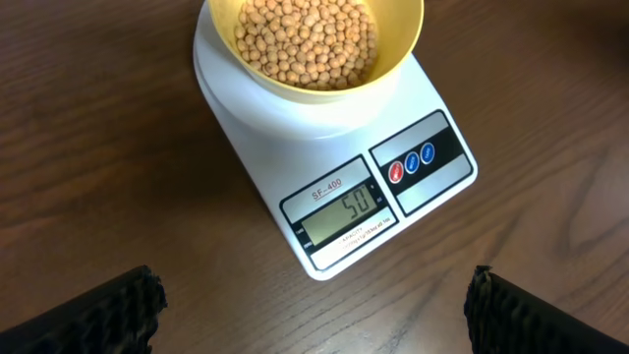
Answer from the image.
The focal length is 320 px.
In the wrist camera view, aligning the jaws with the pale yellow bowl at column 398, row 23 takes a move of 50 mm to the right and 71 mm up.
The scale at column 350, row 185 lies to the gripper's right.
The TCP must translate sideways to align with the display at column 355, row 205, by 27 mm to the right.
The remaining forward travel before the fingers are even with the pale yellow bowl at column 398, row 23 is 147 mm.
